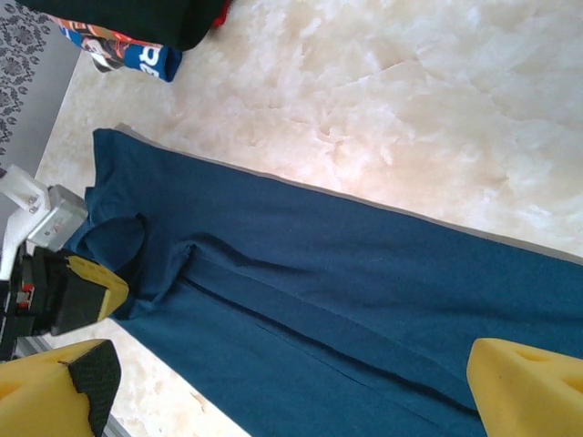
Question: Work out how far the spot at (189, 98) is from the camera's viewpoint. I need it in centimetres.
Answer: 46

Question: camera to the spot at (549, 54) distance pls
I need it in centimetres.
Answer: 25

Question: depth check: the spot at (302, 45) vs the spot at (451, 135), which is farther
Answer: spot at (302, 45)

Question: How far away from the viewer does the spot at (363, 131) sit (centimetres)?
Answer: 32

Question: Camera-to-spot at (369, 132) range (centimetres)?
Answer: 31

